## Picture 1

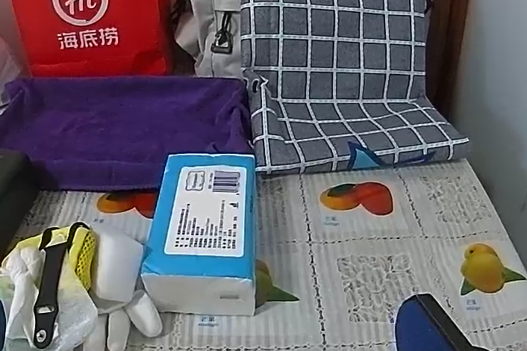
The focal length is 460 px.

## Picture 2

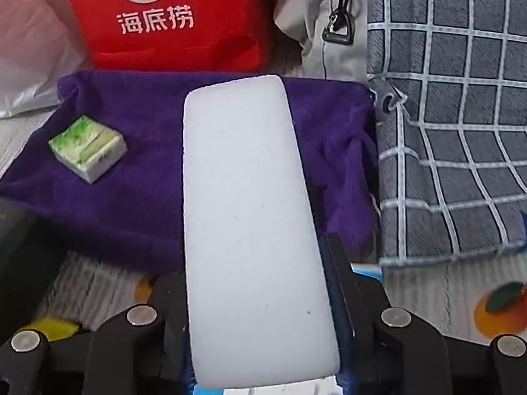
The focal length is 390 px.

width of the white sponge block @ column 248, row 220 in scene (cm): 3
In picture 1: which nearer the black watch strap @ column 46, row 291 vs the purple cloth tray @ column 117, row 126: black watch strap
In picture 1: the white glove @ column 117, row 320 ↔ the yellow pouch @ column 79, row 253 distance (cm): 6
